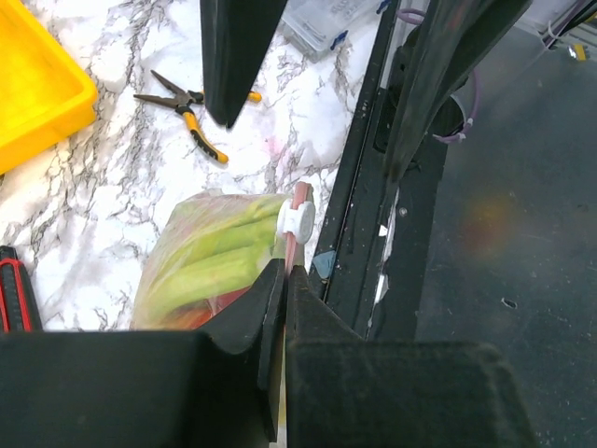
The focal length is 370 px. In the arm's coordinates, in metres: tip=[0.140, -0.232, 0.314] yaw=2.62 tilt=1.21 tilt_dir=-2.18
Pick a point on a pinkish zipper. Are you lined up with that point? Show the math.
Pinkish zipper: at (293, 250)
Going straight down, the gripper lands at: (243, 326)
Error right in the picture ≈ 0.001 m
Error up in the picture ≈ 0.006 m
Picture right, in the arm's axes = (cos(yaw), sin(yaw)) = (cos(2.62), sin(2.62)) = (-0.867, 0.498)
Picture up, in the arm's axes = (-sin(yaw), cos(yaw)) = (-0.498, -0.867)
Move = error right × picture right + error up × picture up = 0.001 × (-0.867, 0.498) + 0.006 × (-0.498, -0.867) = (-0.004, -0.005) m
New position = tip + move = (0.140, -0.232) + (-0.004, -0.005) = (0.136, -0.237) m
Length of the move = √((-0.004)² + (-0.005)²) = 0.006 m
Lined up (within 0.02 m)? 0.006 < 0.02, so yes
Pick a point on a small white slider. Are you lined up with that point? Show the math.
Small white slider: at (297, 219)
Going straight down, the gripper lands at: (243, 326)
Error right in the picture ≈ 0.002 m
Error up in the picture ≈ 0.018 m
Picture right, in the arm's axes = (cos(yaw), sin(yaw)) = (cos(2.62), sin(2.62)) = (-0.867, 0.498)
Picture up, in the arm's axes = (-sin(yaw), cos(yaw)) = (-0.498, -0.867)
Move = error right × picture right + error up × picture up = 0.002 × (-0.867, 0.498) + 0.018 × (-0.498, -0.867) = (-0.011, -0.015) m
New position = tip + move = (0.140, -0.232) + (-0.011, -0.015) = (0.129, -0.247) m
Length of the move = √((-0.011)² + (-0.015)²) = 0.019 m
Lined up (within 0.02 m)? 0.019 < 0.02, so yes
